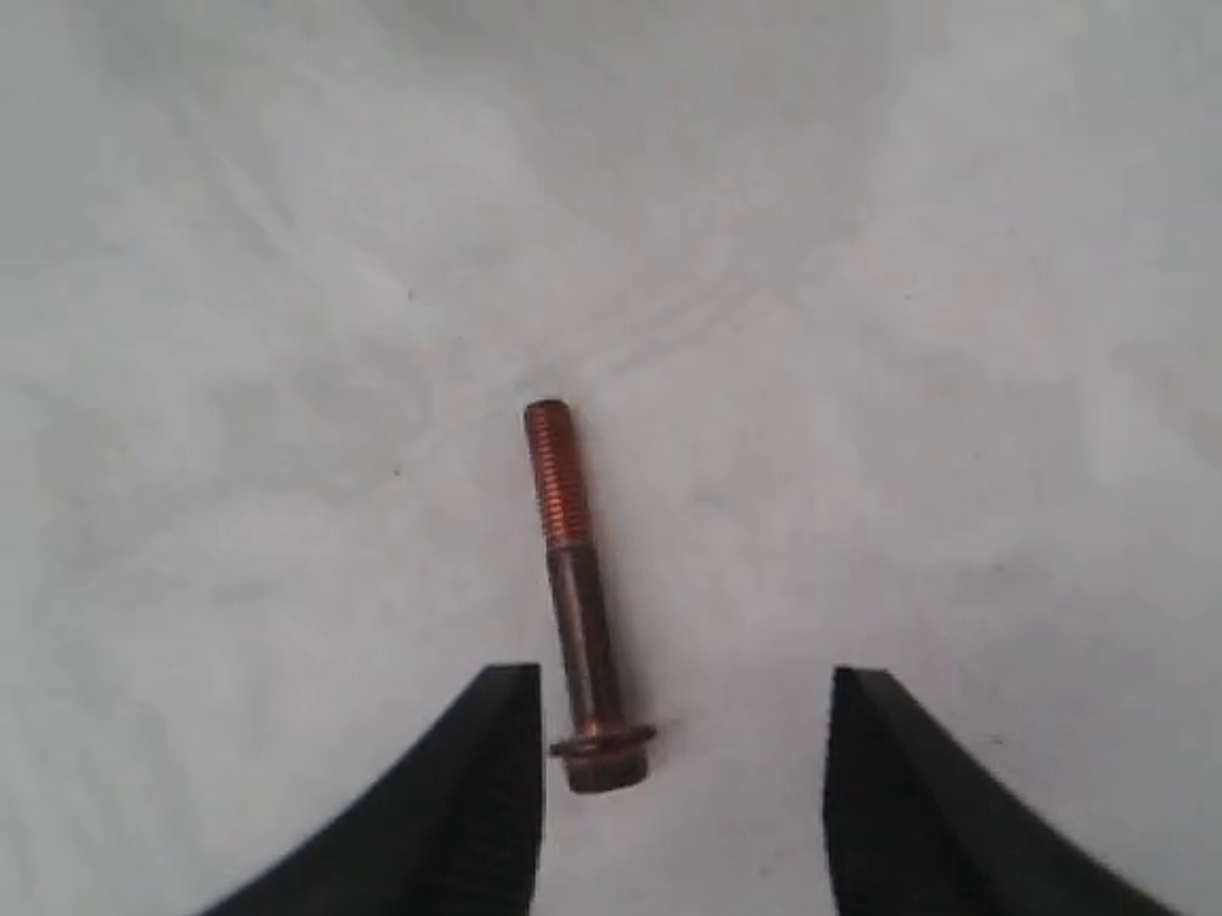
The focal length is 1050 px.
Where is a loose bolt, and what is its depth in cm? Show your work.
Pixel: (579, 594)
Edge pixels: (577, 427), (607, 791)
Apparent span = sqrt((607 - 577)^2 + (791 - 427)^2) = 365 px
Actual span ≈ 6.7 cm
Distance = focal length * actual span / apparent span = 1050 * 6.7 / 365 = 19.3 cm
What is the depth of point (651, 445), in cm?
20.0
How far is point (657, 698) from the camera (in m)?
0.197
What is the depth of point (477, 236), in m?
0.202
